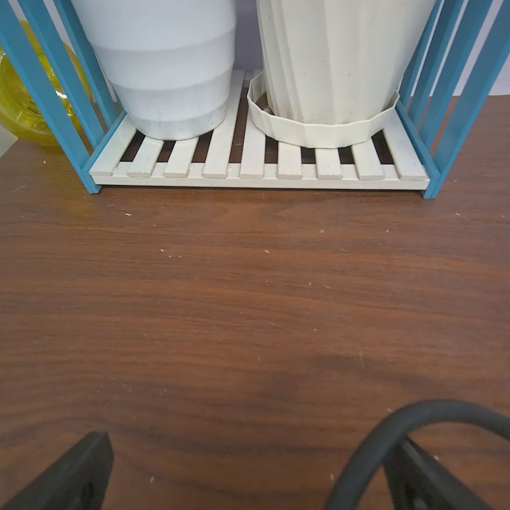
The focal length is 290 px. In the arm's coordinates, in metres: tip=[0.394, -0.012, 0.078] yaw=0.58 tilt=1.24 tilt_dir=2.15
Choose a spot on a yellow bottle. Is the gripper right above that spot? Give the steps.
Yellow bottle: pixel (12, 88)
Where the gripper would land: (246, 475)
Gap right in the picture ≈ -0.217 m
Gap up in the picture ≈ 0.277 m
Picture right, in the arm's axes = (cos(yaw), sin(yaw)) = (cos(0.58), sin(0.58)) = (0.836, 0.548)
Picture up, in the arm's axes = (-sin(yaw), cos(yaw)) = (-0.548, 0.836)
Move = gap right × picture right + gap up × picture up = -0.217 × (0.836, 0.548) + 0.277 × (-0.548, 0.836) = (-0.333, 0.113) m
Target = tip + move = (0.394, -0.012) + (-0.333, 0.113) = (0.061, 0.101) m
Distance to move = √((-0.333)² + 0.113²) = 0.352 m
Lined up (within 0.02 m)? 0.352 ≥ 0.02, so no
